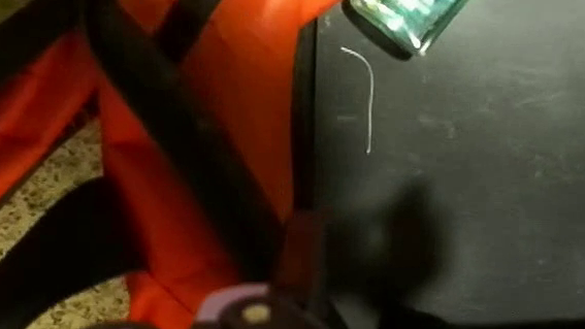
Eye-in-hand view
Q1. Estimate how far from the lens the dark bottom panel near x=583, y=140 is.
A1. Relative to the camera, the dark bottom panel near x=583, y=140 sits at a depth of 33.3 cm.

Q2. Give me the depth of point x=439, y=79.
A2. Along the camera's viewing axis, point x=439, y=79 is 32.5 cm out.

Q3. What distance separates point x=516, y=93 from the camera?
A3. The distance from the camera to point x=516, y=93 is 32.7 cm.

